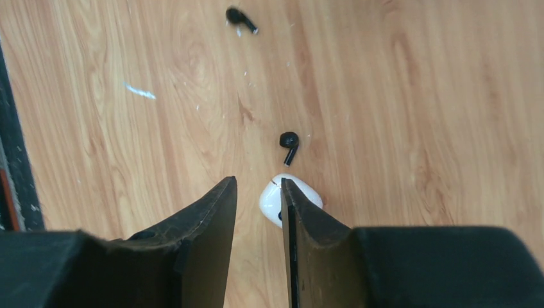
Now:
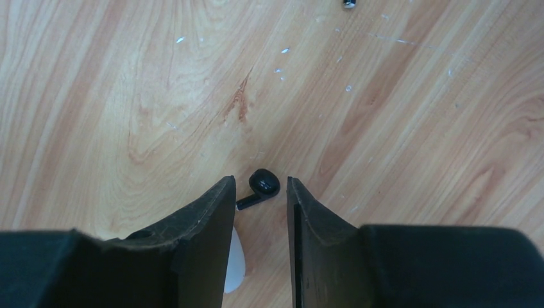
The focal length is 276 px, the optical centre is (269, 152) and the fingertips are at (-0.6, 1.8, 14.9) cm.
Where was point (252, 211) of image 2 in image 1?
[296, 161]
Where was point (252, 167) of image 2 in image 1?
[276, 137]
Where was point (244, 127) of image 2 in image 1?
[256, 122]
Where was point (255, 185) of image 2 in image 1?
[285, 145]
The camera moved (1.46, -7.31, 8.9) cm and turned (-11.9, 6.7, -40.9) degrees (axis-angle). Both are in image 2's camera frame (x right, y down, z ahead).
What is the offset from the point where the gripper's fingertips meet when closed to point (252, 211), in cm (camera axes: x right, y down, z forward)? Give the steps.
Match in image 1: (296, 161)
Lens distortion: small
Corrected for the turn = (296, 161) rotated by (11.9, -6.7, 40.9) degrees = (274, 113)
Shift in y = 113 - 211 = -98 px
Pixels from centre = 113 - 152 = -39 px
Depth = (focal length * move down - pixels from centre * move ahead) / shift = (276 * (-7.31) - (-39) * 8.9) / (-98) = (-2017.56 - (-347.1)) / (-98) = -1670.46 / (-98) = 17.0 cm
Right of the camera = (x - centre x) * depth / focal length = (252 - 269) * 17.0 / 276 = -1.0 cm
Down from the camera = (y - centre y) * depth / focal length = (211 - 152) * 17.0 / 276 = 3.6 cm
Offset = (right, down, depth) - fingertips = (-1.0, 3.6, 17.0) - (-0.6, 1.8, 14.9) = (-0.4, 1.8, 2.1) cm
Between the fingers? no
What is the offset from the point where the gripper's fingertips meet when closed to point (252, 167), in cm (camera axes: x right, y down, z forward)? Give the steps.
Match in image 1: (276, 137)
Lens distortion: small
Corrected for the turn = (276, 137) rotated by (11.9, -6.7, 40.9) degrees = (275, 80)
Shift in y = 80 - 167 = -87 px
Pixels from centre = 80 - 152 = -72 px
Depth = (focal length * move down - pixels from centre * move ahead) / shift = (276 * (-7.31) - (-72) * 8.9) / (-87) = (-2017.56 - (-640.8)) / (-87) = -1376.76 / (-87) = 15.8 cm
Right of the camera = (x - centre x) * depth / focal length = (252 - 269) * 15.8 / 276 = -1.0 cm
Down from the camera = (y - centre y) * depth / focal length = (167 - 152) * 15.8 / 276 = 0.9 cm
Offset = (right, down, depth) - fingertips = (-1.0, 0.9, 15.8) - (-0.6, 1.8, 14.9) = (-0.4, -0.9, 0.9) cm
Between the fingers? maybe
